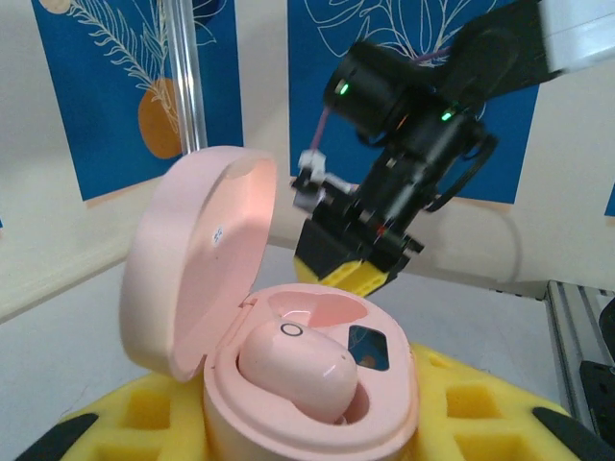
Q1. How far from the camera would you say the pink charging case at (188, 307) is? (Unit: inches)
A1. 2.7

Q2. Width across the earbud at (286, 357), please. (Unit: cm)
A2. 1.2

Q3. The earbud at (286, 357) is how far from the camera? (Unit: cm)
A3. 6.1

